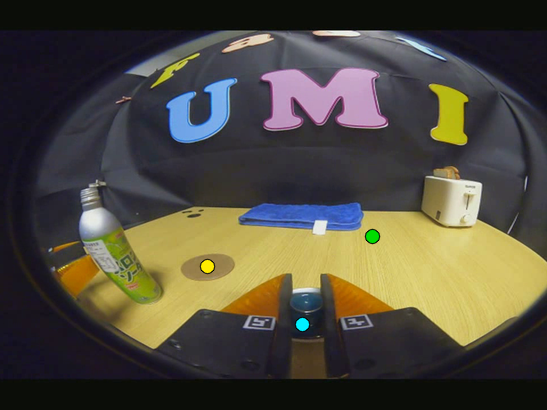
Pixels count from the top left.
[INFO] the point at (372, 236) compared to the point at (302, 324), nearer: The point at (302, 324).
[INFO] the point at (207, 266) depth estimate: 28.8 cm.
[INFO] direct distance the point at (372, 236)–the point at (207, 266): 35.3 cm.
